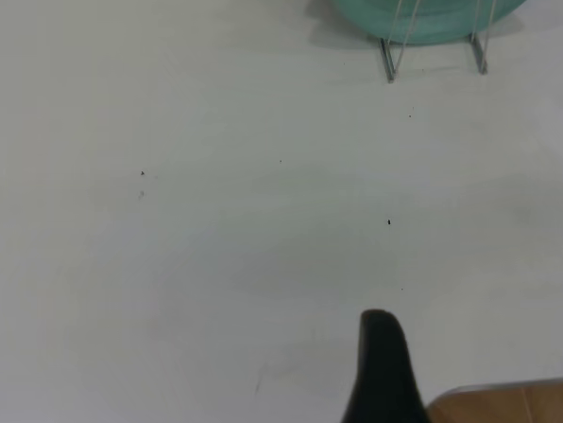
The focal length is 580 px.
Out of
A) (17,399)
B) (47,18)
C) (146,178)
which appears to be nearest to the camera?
(17,399)

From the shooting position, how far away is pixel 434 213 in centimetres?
47.2

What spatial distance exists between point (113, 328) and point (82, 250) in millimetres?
75

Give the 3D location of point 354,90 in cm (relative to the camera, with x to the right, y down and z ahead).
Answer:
(6.7, -11.1, 53.4)

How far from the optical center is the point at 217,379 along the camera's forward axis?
0.420 metres

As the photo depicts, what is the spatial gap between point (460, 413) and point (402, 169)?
0.199 meters

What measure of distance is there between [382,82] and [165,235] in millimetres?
241

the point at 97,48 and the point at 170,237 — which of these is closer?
the point at 170,237

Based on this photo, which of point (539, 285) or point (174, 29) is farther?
point (174, 29)

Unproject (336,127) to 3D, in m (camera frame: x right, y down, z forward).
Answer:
(0.049, -0.075, 0.517)

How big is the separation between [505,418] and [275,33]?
1.297ft

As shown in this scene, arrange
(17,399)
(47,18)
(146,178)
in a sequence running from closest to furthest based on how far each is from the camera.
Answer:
1. (17,399)
2. (146,178)
3. (47,18)

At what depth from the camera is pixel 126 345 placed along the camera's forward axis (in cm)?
43.6

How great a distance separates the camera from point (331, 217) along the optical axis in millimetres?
476

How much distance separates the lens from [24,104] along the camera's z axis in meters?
0.550

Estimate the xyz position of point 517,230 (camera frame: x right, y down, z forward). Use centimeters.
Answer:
(18.7, 1.5, 46.1)

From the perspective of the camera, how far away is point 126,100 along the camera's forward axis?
0.545 metres

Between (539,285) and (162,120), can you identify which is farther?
(162,120)

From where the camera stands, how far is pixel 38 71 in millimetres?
567

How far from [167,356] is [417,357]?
18.3cm

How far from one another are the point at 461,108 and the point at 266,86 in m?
0.177

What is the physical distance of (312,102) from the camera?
53.1 centimetres

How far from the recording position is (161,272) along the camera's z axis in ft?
1.519
